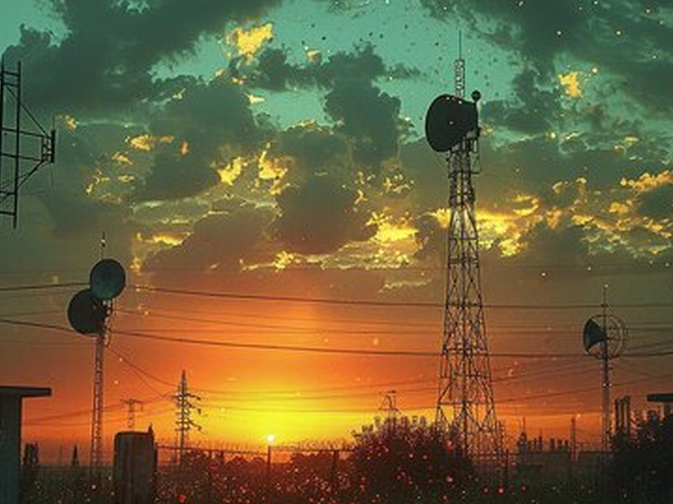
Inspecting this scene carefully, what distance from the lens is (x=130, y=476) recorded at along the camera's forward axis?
29.2 m

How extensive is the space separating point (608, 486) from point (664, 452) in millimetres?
1975

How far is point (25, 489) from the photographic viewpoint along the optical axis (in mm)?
34854

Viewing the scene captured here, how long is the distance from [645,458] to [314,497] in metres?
9.79

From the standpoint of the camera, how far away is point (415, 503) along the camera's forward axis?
32.9 metres

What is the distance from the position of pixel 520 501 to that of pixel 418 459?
5.32m

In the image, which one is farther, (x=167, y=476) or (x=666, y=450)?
(x=167, y=476)

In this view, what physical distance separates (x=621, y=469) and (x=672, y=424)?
6.64 ft

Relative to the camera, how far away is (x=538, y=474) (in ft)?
170

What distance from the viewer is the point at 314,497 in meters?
32.7

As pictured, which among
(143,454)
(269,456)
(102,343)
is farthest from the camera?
(102,343)

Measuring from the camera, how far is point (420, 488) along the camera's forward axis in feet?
121

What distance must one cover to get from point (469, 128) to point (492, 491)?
79.5 feet

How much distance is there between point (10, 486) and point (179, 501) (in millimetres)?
5224

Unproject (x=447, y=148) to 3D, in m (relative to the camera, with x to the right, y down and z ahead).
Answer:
(5.42, -5.07, 55.57)

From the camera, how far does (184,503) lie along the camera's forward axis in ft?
106

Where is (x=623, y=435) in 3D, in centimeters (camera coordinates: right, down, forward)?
(868, 557, 3458)

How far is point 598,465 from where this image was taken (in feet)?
121

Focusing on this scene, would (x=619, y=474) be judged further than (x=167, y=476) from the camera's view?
No

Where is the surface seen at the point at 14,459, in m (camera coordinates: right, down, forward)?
(-9.64, 6.22, 33.05)

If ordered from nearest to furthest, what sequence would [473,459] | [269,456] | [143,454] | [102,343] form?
[143,454] < [269,456] < [473,459] < [102,343]

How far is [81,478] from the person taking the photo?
40.7 m
